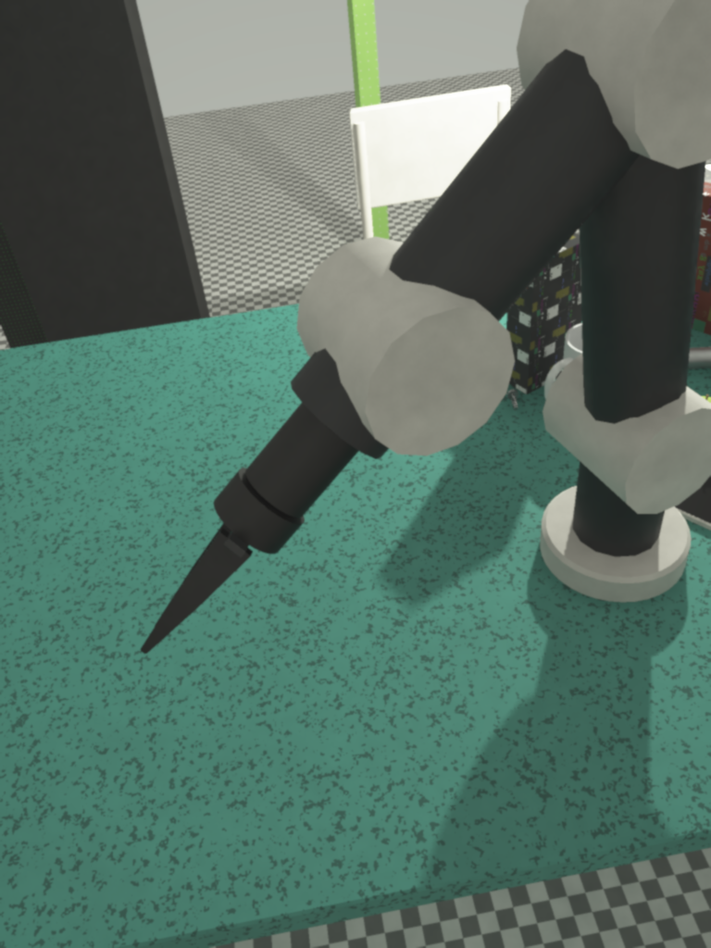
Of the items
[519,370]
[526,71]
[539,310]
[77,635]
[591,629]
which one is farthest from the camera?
[519,370]

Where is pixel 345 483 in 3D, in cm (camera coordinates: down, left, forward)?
(1.1, 1.1, 94.2)

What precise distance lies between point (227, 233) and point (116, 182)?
73.66 inches

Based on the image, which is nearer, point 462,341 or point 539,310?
point 462,341

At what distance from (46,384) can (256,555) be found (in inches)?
19.49

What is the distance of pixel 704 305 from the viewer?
1.09m

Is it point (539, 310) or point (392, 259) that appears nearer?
point (392, 259)

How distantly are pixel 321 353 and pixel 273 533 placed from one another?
131 mm

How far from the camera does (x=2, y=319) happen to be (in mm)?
2317

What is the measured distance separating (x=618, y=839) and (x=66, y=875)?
42.4cm

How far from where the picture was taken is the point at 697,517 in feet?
2.76

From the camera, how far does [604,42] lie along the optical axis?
1.521 feet

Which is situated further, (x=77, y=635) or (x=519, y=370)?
(x=519, y=370)

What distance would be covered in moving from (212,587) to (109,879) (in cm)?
24.8

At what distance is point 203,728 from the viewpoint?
714 mm

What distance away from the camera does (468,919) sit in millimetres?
1384

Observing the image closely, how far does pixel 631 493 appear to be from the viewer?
679 millimetres

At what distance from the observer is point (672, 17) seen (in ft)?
1.42

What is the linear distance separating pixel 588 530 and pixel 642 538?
50mm

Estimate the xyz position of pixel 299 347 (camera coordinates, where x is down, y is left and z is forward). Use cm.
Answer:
(-18.3, 8.1, 117.6)

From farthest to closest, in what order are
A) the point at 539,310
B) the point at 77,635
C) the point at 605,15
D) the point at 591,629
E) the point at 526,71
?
the point at 539,310
the point at 77,635
the point at 591,629
the point at 526,71
the point at 605,15

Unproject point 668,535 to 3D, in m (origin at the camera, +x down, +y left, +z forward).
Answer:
(0.060, -0.306, 0.790)

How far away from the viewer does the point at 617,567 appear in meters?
0.77
